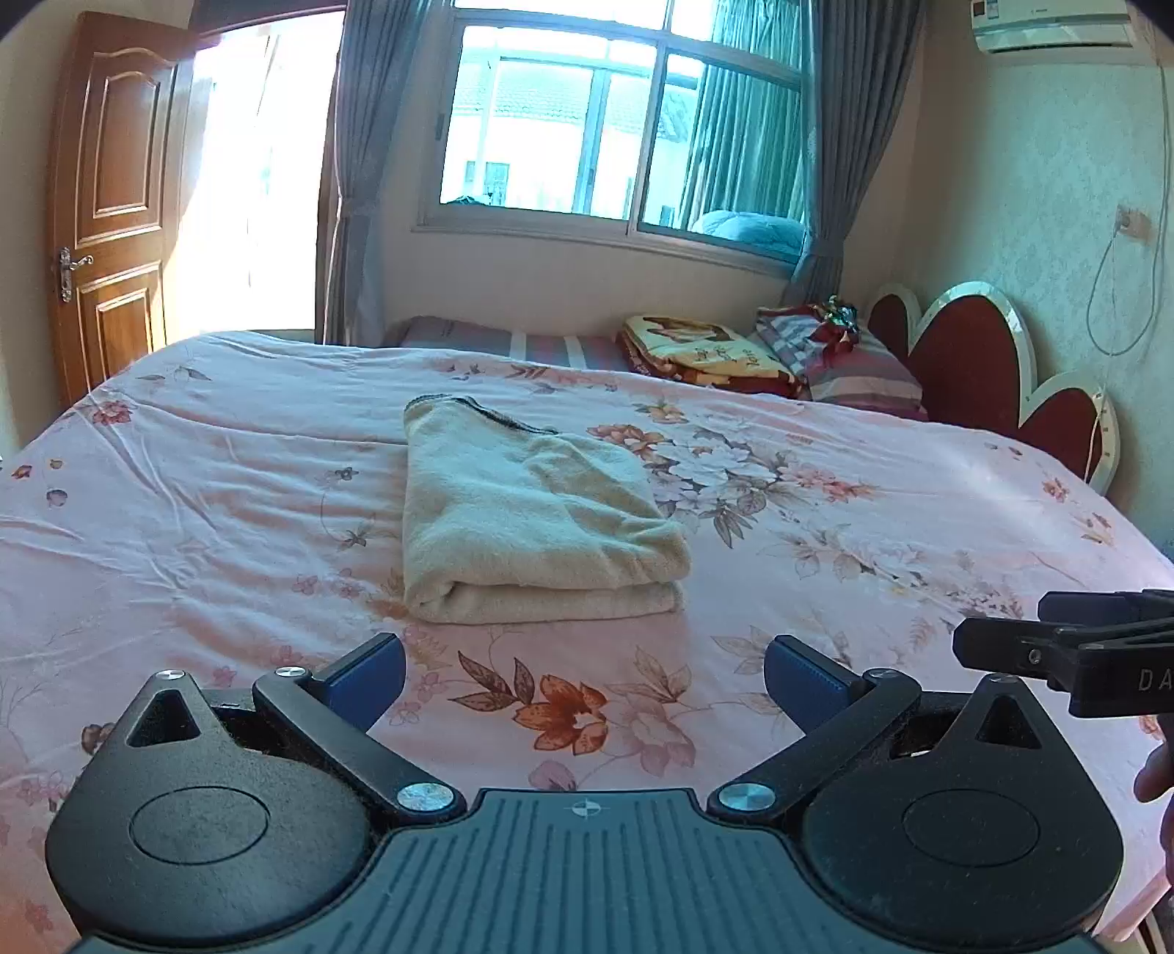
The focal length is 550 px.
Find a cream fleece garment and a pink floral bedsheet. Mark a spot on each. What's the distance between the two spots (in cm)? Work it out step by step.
Cream fleece garment: pixel (529, 520), depth ≈ 36.3 cm
Pink floral bedsheet: pixel (221, 454), depth ≈ 43.4 cm
Gap in the image plane ≈ 31.4 cm
Depth gap = 43.4 - 36.3 = 7.1 cm
Total distance = √(gap in the image plane² + depth gap²) = √(31.4² + 7.1²) = 32.2 cm
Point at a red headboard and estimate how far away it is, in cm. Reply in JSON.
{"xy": [976, 373], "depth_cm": 147.5}
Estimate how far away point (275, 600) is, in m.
0.31
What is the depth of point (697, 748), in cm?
28.1
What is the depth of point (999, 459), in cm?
79.7
